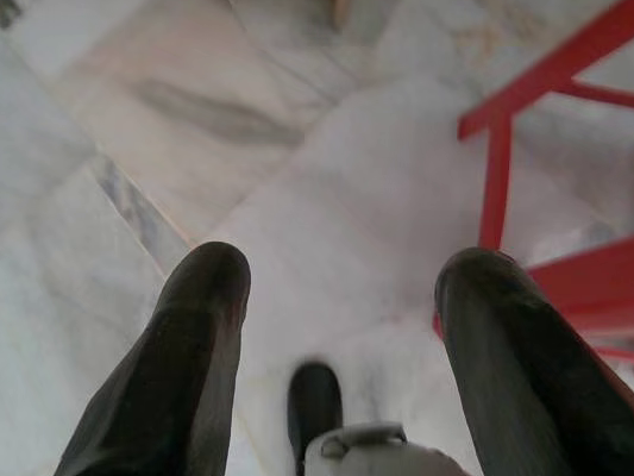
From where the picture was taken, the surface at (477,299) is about 8.6 cm away.
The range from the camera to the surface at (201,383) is 6.0 cm.
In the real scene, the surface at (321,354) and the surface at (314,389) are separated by 4.9 cm, point to point.
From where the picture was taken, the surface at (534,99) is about 52.1 cm away.
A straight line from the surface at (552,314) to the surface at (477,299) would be 1.4 cm long.
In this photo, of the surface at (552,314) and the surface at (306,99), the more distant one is the surface at (306,99).
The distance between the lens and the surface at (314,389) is 61.1 cm.
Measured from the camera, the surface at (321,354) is 63.6 cm away.
